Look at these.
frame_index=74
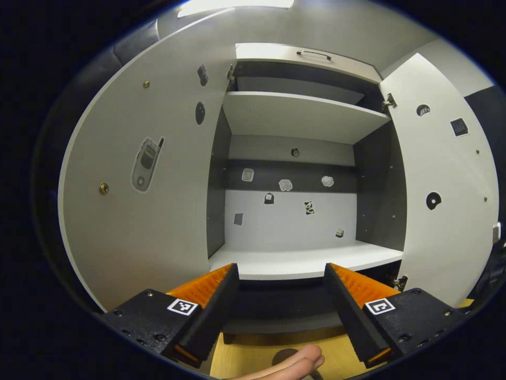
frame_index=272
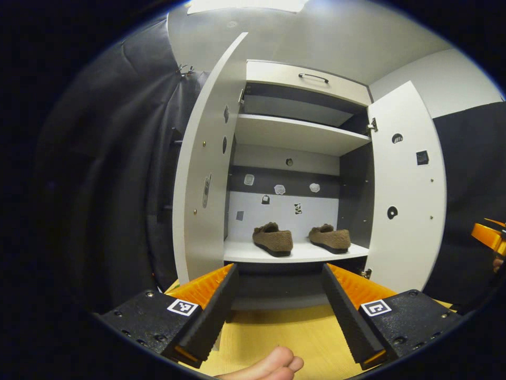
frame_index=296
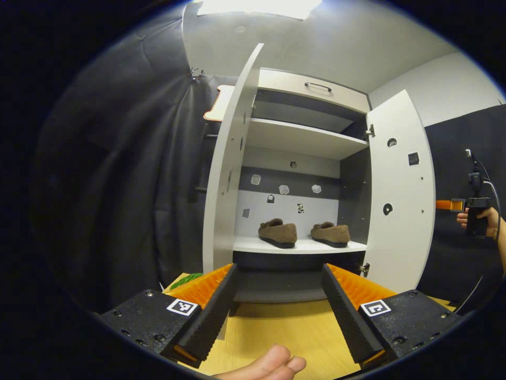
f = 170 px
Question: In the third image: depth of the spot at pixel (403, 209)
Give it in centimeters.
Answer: 32.2

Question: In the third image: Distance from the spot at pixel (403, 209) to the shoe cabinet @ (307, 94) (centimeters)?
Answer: 56.1

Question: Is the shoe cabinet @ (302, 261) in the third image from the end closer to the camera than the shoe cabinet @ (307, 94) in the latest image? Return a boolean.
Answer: True

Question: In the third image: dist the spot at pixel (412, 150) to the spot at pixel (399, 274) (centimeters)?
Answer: 39.7

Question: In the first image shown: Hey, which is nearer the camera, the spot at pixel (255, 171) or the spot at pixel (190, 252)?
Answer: spot at pixel (190, 252)

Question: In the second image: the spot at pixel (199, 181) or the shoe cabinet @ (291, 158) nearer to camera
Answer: spot at pixel (199, 181)

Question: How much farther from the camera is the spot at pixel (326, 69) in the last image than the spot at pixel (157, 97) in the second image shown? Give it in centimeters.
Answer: 62.3

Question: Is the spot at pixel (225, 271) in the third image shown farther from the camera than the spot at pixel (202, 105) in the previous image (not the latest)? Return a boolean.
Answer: False

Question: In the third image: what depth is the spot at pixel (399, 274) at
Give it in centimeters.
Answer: 26.8

